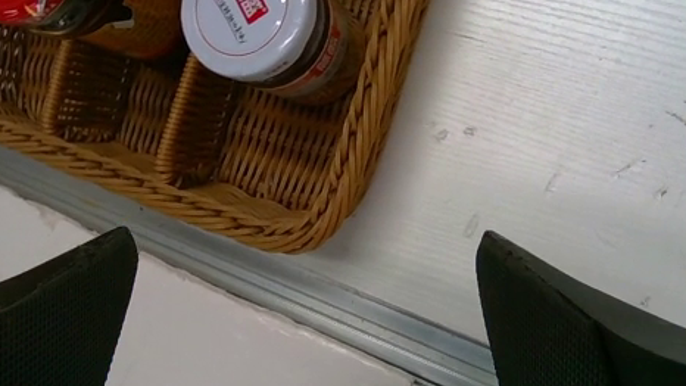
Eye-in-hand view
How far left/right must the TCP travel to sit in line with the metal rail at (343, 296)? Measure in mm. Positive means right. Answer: 15
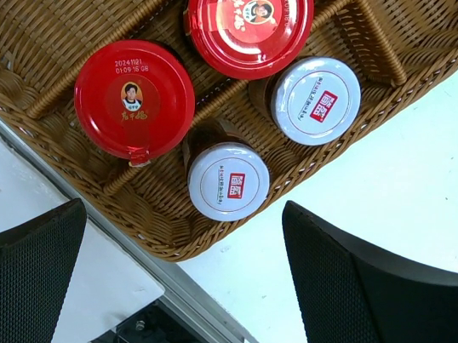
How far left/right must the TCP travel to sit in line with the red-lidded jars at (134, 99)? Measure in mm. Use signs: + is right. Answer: -28
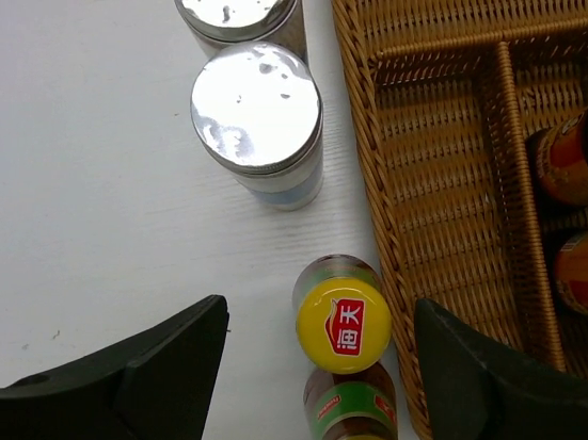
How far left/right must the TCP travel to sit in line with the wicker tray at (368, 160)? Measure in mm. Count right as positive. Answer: 27
